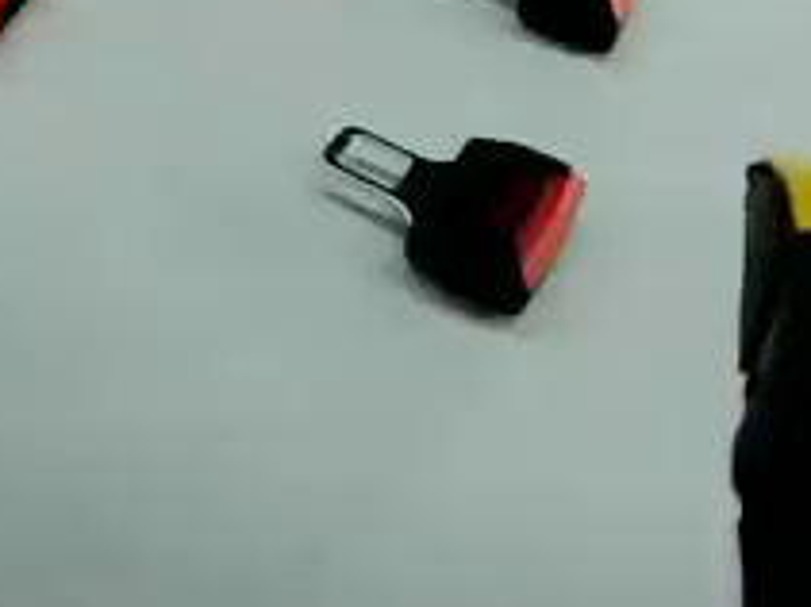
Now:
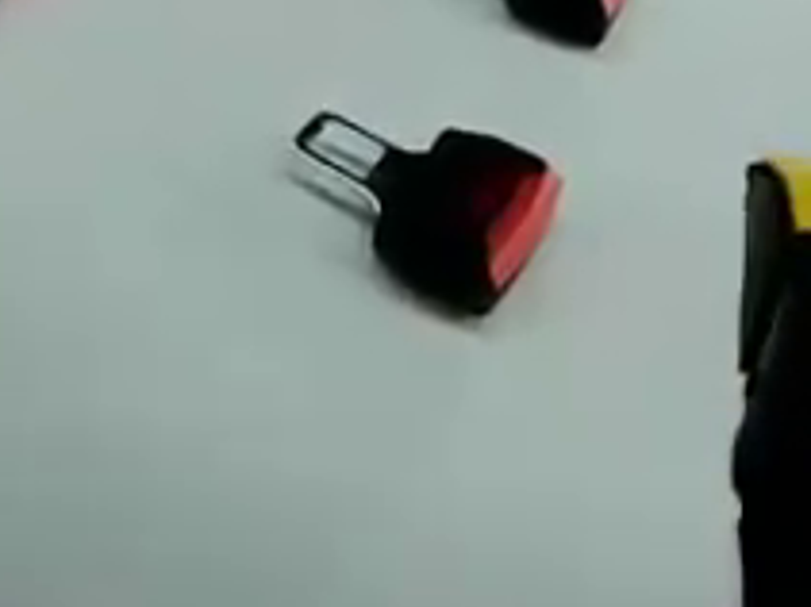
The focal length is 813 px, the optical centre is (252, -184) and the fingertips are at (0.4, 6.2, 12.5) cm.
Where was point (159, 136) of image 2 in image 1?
[185, 155]
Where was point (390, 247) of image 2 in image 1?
[422, 255]
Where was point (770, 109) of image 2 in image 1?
[775, 109]
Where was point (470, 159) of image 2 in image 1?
[496, 166]
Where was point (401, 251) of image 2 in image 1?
[434, 258]
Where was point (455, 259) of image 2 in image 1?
[488, 263]
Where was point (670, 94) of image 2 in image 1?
[681, 98]
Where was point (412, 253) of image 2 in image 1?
[445, 259]
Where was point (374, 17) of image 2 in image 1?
[388, 32]
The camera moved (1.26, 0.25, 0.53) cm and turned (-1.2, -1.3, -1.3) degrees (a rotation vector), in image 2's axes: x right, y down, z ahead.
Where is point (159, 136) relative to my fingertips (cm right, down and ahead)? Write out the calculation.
In image 1: (185, 155)
Lens distortion: significant, but it mostly cancels in the depth
With the camera's turn undone = (185, 155) rotated by (1.2, 1.3, 1.3) degrees = (197, 133)
Parallax in x = 197 - 159 = 38 px
Pixels from centre = 197 - 252 = -55 px
Depth = (focal length * move right - pixels from centre * move ahead) / parallax = (813 * 1.26 - (-55) * 0.53) / 38 = (1024.38 - (-29.15)) / 38 = 1053.53 / 38 = 27.7 cm
Right of the camera ≈ -3.4 cm
Down from the camera ≈ 11.6 cm
From the fingertips = (right, down, depth) - fingertips = (-3.4, 11.6, 27.7) - (0.4, 6.2, 12.5) = (-3.8, 5.4, 15.2) cm
Between the fingers? no
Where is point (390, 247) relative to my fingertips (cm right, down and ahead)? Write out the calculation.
In image 1: (422, 255)
Lens distortion: too large to triangulate
Depth by eye ≈ 21.7 cm
Right of the camera ≈ 4.1 cm
Down from the camera ≈ 13.0 cm
From the fingertips = (right, down, depth) - fingertips = (4.1, 13.0, 21.7) - (0.4, 6.2, 12.5) = (3.7, 6.8, 9.2) cm
Between the fingers? no
